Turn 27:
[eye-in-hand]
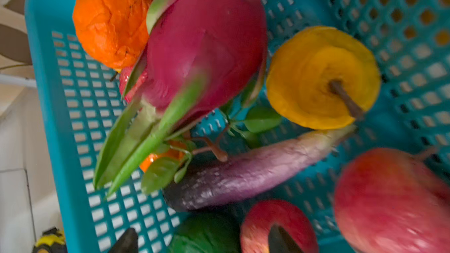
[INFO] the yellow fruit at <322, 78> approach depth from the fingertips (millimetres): 49
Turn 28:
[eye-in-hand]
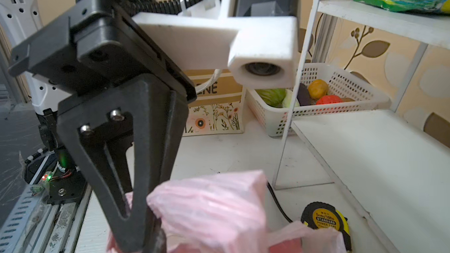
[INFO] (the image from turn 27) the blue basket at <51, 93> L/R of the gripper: left
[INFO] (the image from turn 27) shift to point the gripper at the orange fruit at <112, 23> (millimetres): left 68 / up 68
